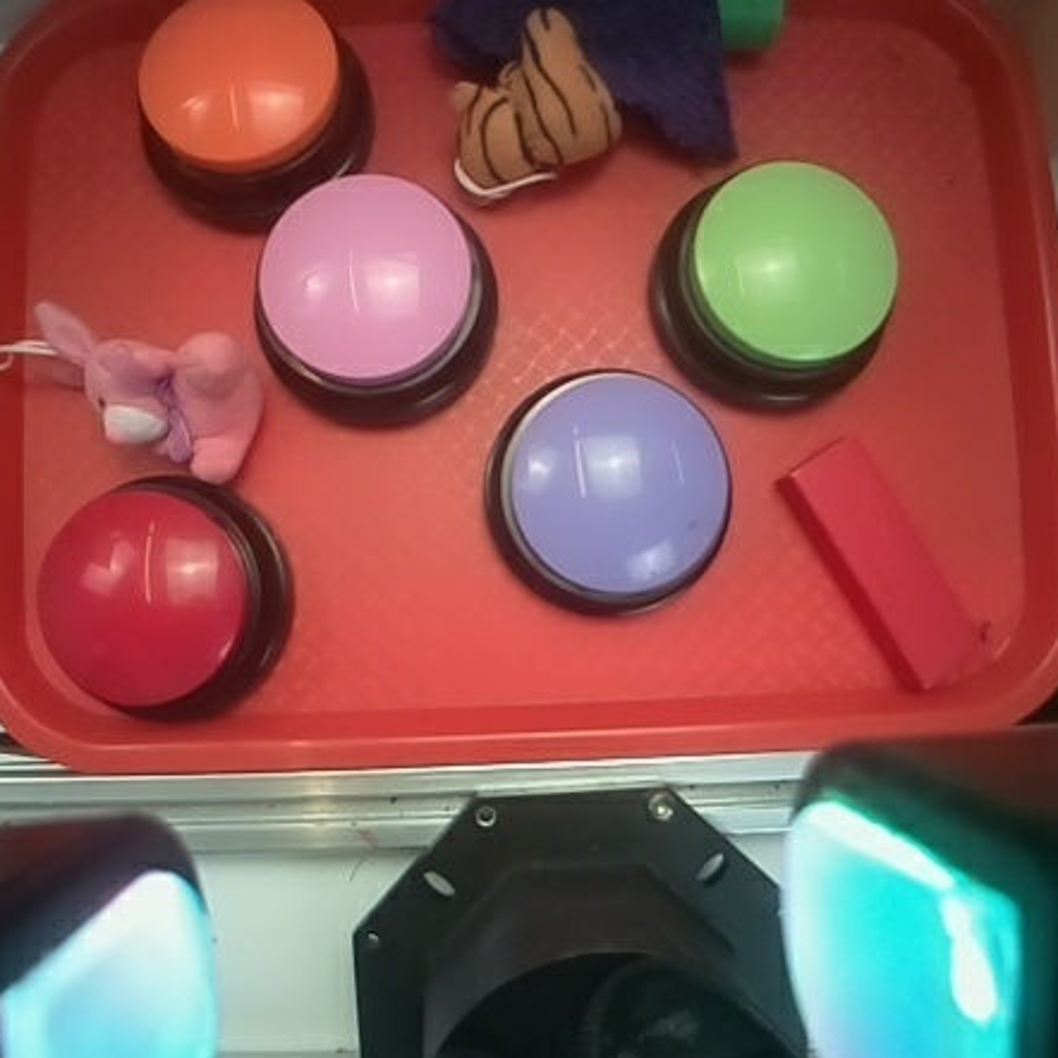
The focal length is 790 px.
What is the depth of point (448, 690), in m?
0.28
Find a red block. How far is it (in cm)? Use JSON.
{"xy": [879, 561], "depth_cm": 27.9}
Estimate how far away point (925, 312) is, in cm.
29.1
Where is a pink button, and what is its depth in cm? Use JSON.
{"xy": [372, 290], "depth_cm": 25.2}
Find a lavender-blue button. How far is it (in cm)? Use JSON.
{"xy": [618, 487], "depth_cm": 25.6}
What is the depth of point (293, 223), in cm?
25.4
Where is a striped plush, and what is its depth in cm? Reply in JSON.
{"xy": [532, 108], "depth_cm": 25.5}
